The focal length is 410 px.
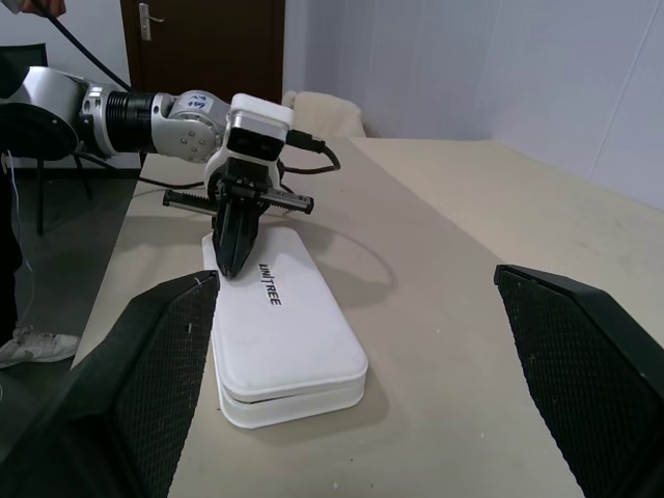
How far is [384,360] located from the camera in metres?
0.288

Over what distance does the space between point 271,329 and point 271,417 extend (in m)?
0.060

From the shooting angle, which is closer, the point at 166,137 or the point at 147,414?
the point at 147,414

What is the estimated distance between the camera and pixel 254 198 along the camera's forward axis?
33.2cm

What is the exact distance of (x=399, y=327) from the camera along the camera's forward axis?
1.053 ft

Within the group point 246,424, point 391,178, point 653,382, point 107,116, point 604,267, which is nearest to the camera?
point 653,382

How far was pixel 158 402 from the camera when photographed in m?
0.066

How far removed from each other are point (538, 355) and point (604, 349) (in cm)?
1.9

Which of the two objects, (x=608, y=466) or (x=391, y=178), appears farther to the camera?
(x=391, y=178)

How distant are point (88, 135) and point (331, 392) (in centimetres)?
31.3

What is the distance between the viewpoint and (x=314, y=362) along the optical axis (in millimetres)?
245

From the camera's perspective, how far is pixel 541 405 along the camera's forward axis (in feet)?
0.267

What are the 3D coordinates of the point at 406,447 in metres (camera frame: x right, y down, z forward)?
(0.045, 0.113, 0.227)

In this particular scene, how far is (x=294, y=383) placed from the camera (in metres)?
0.229

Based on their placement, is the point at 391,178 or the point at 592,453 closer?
the point at 592,453

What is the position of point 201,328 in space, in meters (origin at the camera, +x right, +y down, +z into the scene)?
(-0.027, 0.018, 0.089)

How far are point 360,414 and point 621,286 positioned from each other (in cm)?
33.5

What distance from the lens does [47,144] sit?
1.163ft

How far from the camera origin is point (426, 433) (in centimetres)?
23.6

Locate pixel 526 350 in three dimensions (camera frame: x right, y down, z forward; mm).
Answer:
(43, 23, 88)

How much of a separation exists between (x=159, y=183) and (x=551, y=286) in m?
0.522

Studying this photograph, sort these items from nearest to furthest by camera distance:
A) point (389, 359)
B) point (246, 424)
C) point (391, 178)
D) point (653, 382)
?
point (653, 382) < point (246, 424) < point (389, 359) < point (391, 178)

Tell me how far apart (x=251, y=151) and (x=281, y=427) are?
198mm
